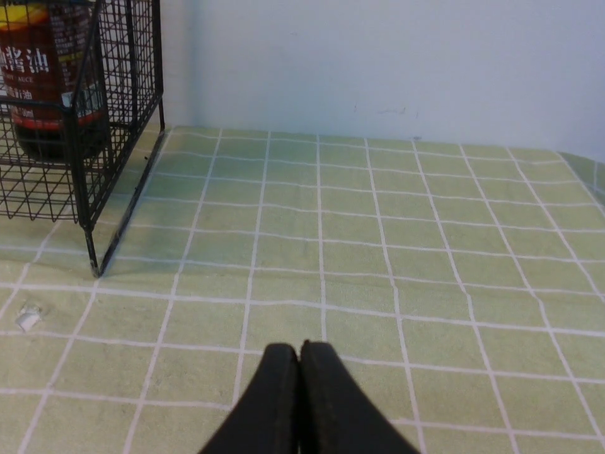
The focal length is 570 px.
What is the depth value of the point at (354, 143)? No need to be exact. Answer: 588 millimeters
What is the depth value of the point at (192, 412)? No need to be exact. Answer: 298 millimeters
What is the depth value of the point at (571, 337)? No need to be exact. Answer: 371 millimeters
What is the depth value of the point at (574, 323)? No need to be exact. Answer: 383 millimeters
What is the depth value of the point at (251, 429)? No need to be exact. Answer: 81 millimeters
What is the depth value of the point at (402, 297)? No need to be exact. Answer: 390 millimeters
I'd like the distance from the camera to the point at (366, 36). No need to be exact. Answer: 541 millimeters
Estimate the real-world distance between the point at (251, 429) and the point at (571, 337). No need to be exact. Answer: 343 millimeters
